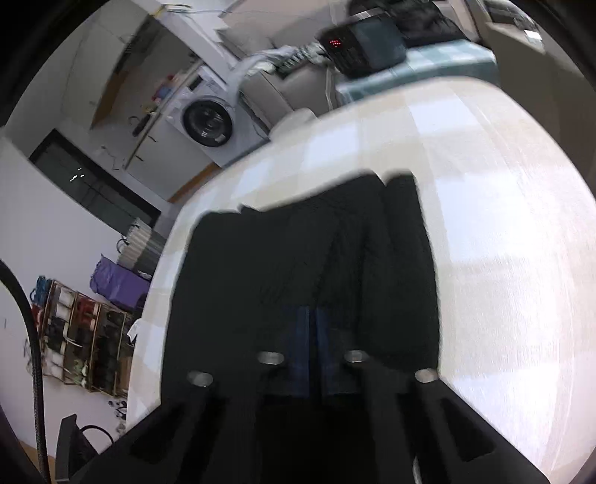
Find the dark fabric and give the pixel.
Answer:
(306, 268)

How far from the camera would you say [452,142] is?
0.498ft

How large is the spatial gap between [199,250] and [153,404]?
0.784 feet

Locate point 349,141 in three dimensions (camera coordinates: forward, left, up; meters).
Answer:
(0.230, -0.048, 0.130)

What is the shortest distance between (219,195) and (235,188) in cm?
5.2

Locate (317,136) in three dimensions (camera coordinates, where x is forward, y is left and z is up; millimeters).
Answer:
(278, -14, 162)

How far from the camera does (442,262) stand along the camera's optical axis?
4.83 inches

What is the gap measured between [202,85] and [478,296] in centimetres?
219.4

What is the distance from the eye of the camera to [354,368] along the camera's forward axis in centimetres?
6.9

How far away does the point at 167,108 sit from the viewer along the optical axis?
1.555m

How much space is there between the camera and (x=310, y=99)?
1.281 m

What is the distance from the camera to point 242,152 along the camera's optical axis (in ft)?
6.595

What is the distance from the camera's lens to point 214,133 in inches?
71.82

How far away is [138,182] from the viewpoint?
246.1 cm

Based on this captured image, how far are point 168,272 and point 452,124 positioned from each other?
1.525 feet

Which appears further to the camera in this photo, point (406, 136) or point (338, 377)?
point (406, 136)

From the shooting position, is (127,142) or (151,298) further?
(127,142)

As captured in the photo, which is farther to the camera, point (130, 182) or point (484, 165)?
point (130, 182)
